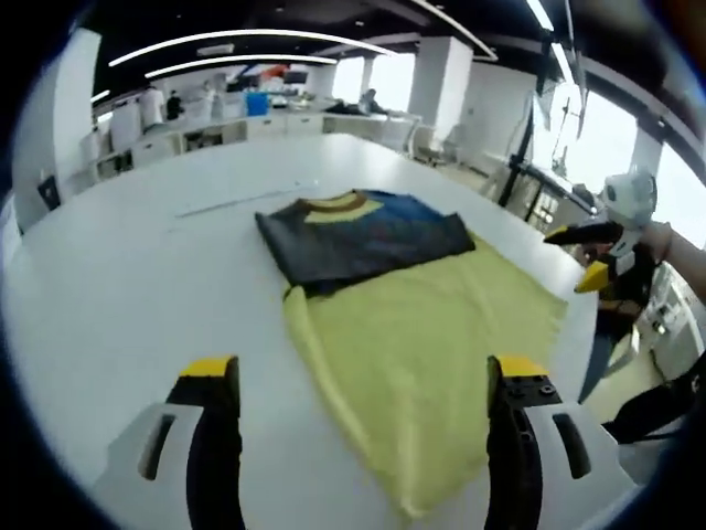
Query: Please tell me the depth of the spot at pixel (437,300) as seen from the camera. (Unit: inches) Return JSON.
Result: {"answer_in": 9.9}
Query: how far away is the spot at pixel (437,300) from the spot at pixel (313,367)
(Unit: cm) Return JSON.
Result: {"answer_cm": 15.2}
